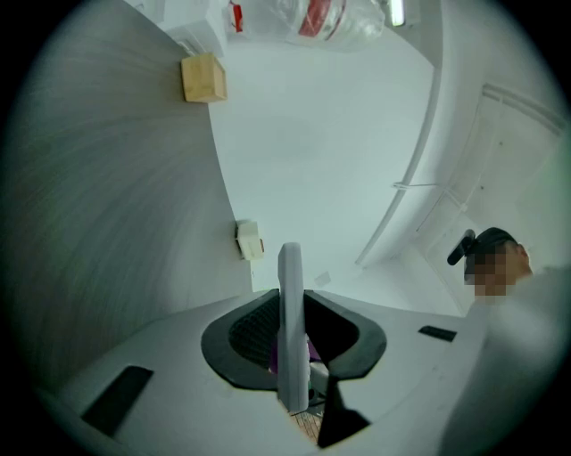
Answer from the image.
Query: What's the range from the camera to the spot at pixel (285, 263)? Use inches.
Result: Roughly 4.5 inches.
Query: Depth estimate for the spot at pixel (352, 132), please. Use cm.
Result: Roughly 58.6 centimetres.
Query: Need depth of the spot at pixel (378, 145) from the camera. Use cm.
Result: Roughly 66.3 centimetres.
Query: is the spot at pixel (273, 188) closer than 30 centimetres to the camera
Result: No.
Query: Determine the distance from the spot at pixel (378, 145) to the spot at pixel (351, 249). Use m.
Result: Roughly 1.085 metres.
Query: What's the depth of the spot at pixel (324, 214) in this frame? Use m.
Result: Roughly 0.930 metres.
